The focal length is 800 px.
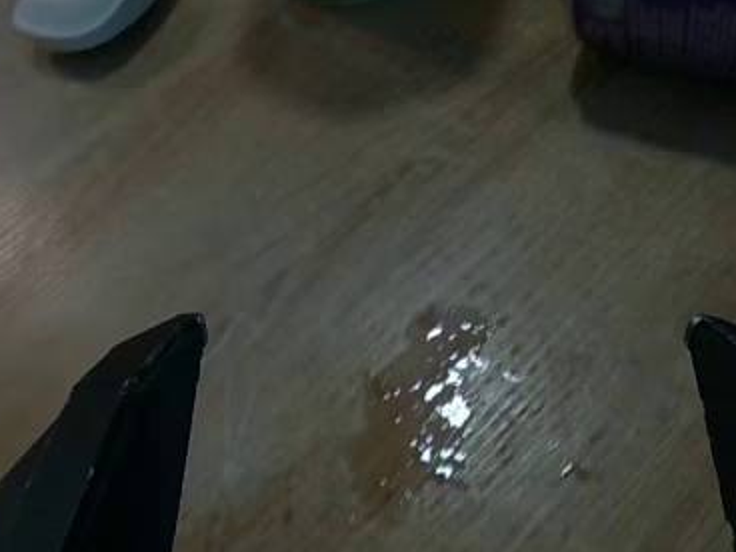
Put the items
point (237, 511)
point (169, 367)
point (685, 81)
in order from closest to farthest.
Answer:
point (169, 367) < point (237, 511) < point (685, 81)

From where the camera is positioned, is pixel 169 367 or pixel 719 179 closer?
pixel 169 367

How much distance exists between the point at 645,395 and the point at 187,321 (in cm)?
11.8

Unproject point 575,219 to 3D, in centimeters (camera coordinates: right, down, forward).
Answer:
(5.5, -1.5, 21.1)

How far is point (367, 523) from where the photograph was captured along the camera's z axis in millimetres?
179

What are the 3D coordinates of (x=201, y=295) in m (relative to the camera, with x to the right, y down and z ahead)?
(-0.047, 0.005, 0.226)

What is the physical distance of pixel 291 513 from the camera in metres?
0.185

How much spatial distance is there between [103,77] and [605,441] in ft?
0.714

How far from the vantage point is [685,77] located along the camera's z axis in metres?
0.228

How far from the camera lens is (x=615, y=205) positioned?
0.689 feet

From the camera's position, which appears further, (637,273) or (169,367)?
(637,273)

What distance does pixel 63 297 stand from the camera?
238mm

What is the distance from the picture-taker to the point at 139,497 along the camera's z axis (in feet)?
0.266

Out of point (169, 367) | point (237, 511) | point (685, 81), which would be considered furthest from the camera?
point (685, 81)

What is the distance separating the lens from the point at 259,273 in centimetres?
22.5

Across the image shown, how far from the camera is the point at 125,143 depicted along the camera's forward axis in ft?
0.880

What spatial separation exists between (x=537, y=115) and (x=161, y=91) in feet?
0.432

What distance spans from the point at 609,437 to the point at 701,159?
3.30 inches

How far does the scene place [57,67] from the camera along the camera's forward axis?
0.989ft

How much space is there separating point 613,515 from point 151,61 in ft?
0.721

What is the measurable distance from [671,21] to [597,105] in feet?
0.105

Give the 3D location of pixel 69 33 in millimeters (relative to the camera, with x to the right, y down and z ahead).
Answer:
(-109, -89, 289)
